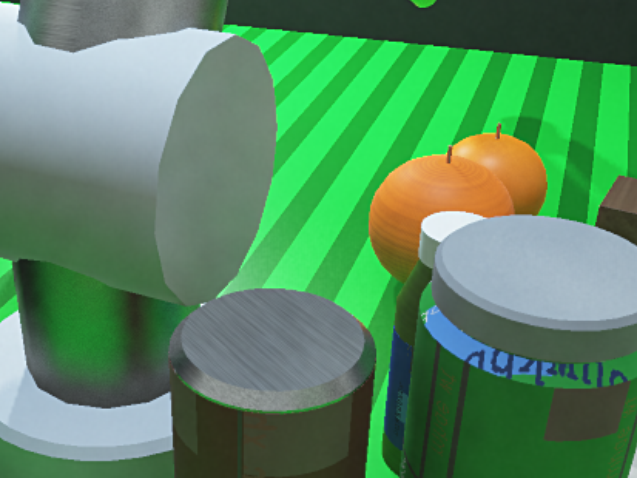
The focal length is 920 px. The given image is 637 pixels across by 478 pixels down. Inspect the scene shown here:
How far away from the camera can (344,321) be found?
30.0 cm

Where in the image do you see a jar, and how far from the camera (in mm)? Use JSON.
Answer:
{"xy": [522, 426], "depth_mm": 280}

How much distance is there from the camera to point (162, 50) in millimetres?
328

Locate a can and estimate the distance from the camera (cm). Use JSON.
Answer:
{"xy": [270, 469], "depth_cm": 27.4}

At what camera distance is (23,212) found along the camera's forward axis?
1.099 ft

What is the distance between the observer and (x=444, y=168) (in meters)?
0.524

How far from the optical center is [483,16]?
97.5cm

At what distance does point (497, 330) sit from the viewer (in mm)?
273

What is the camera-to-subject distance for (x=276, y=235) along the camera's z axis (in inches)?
24.05

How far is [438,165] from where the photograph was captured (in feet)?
1.729
